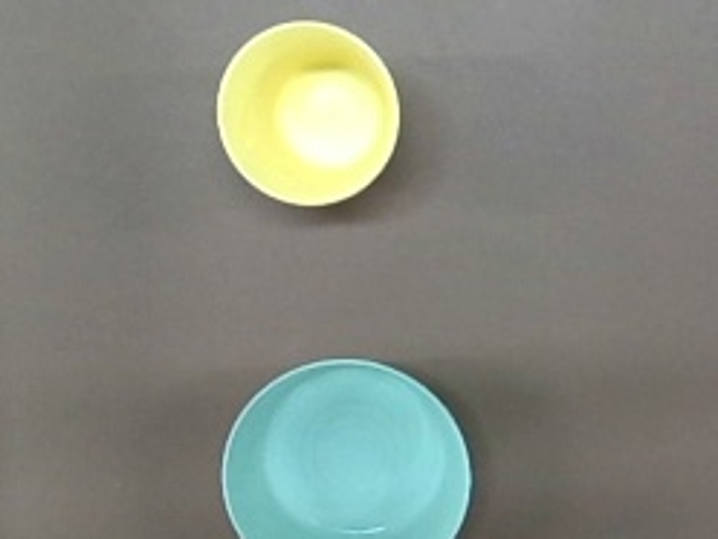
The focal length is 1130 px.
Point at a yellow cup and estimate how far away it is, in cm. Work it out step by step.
Pixel: (308, 114)
Edges: (306, 21), (306, 207)
Apparent size = 207 - 21 = 186 px
Physical size ≈ 8.5 cm
Depth = focal length · physical size / apparent size = 1130 · 8.5 / 186 = 51.6 cm
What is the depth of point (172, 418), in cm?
58.1
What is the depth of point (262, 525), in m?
0.572
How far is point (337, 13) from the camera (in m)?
0.545
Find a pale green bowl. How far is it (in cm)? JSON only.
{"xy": [345, 476], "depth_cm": 59.2}
